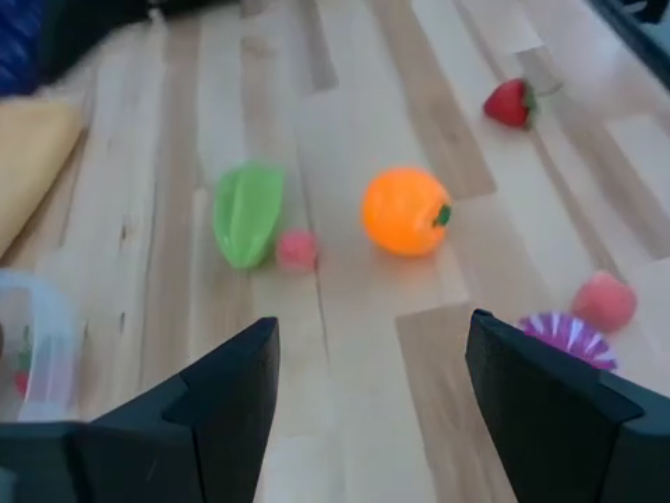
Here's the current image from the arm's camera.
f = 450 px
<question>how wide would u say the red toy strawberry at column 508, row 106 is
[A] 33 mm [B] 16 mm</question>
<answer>A</answer>
